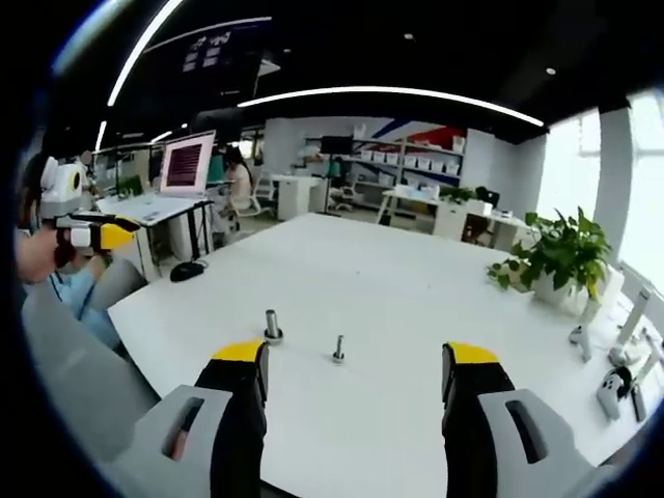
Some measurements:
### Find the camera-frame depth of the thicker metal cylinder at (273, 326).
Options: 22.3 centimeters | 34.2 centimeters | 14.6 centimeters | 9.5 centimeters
34.2 centimeters

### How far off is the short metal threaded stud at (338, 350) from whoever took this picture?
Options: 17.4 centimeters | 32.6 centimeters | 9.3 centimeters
32.6 centimeters

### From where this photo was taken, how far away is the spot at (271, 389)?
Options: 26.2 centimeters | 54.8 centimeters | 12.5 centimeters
26.2 centimeters

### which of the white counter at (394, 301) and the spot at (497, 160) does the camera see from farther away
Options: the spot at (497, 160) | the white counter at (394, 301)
the spot at (497, 160)

